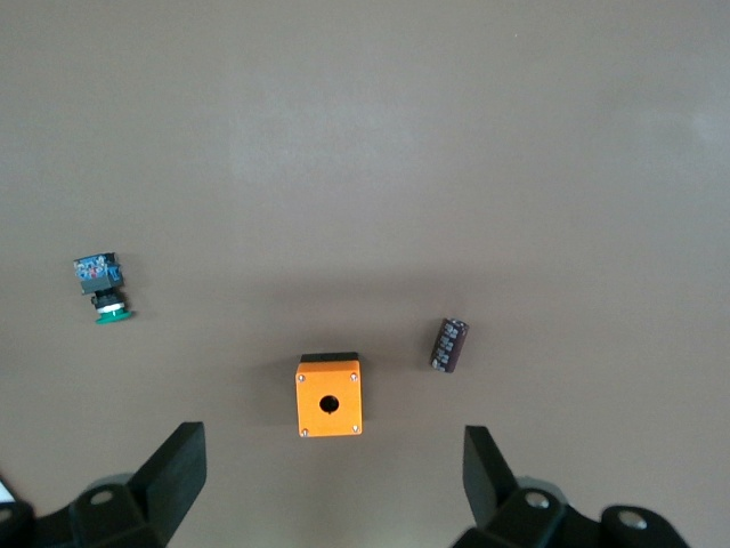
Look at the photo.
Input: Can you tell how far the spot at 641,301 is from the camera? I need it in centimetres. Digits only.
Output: 56.0
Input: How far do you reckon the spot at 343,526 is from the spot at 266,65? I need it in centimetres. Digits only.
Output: 59.2
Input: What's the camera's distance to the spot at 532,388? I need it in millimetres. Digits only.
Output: 574
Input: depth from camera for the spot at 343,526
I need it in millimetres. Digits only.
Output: 597
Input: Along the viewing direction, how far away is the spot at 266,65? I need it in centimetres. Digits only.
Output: 49.0
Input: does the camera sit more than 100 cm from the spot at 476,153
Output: no
